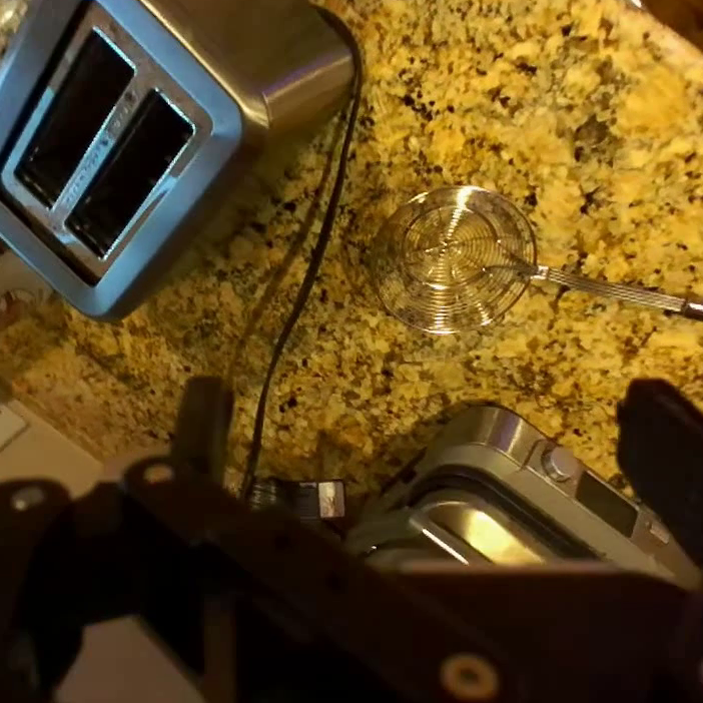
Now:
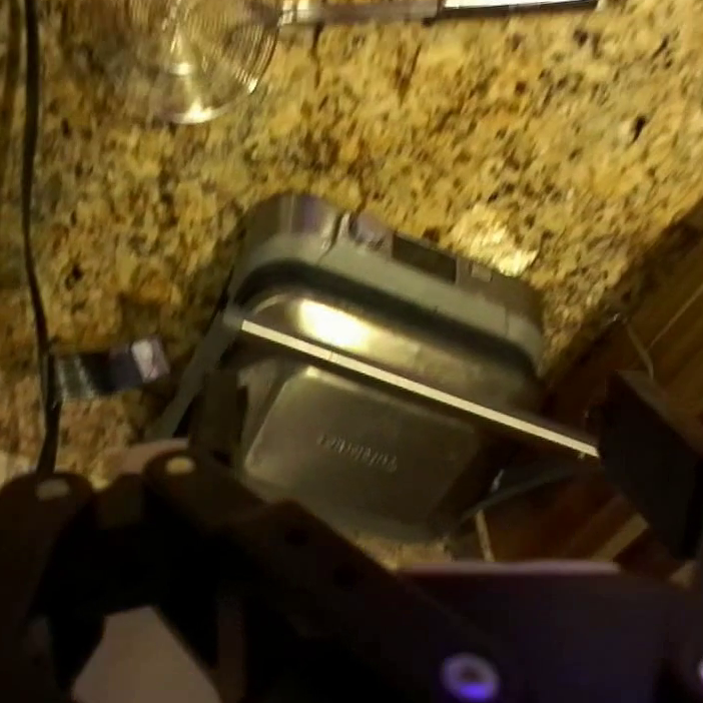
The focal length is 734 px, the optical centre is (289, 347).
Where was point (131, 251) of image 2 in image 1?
[343, 401]
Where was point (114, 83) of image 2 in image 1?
[374, 277]
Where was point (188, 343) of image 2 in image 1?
[366, 488]
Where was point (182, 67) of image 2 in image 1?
[436, 285]
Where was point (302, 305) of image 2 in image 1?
[476, 517]
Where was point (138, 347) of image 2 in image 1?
[324, 486]
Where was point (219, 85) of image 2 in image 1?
[462, 305]
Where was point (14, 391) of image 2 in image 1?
hidden
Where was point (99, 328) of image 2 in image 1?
[295, 449]
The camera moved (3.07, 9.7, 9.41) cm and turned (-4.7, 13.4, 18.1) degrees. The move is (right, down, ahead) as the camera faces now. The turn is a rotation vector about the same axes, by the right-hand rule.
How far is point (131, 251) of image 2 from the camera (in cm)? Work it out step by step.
Match in image 1: (343, 401)
Lens distortion: small
With the camera's turn undone = (343, 401) rotated by (4.7, -13.4, -18.1) degrees = (178, 349)
Disparity in y = 349 − 251 = 98 px
Pixels from centre = 349 − 347 = 2 px
Depth = (focal length × move down − pixels from centre × move ahead) / disparity = (734 × 9.7 − 2 × 9.41) / 98 = (7119.8 − 18.82) / 98 = 7100.98 / 98 = 72.5 cm
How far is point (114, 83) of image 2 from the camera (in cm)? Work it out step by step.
Match in image 1: (374, 277)
Lens distortion: small
With the camera's turn undone = (374, 277) rotated by (4.7, -13.4, -18.1) degrees = (168, 220)
Disparity in y = 220 − 83 = 137 px
Pixels from centre = 220 − 347 = -127 px
Depth = (focal length × move down − pixels from centre × move ahead) / disparity = (734 × 9.7 − (-127) × 9.41) / 137 = (7119.8 − (-1195.07)) / 137 = 8314.87 / 137 = 60.7 cm
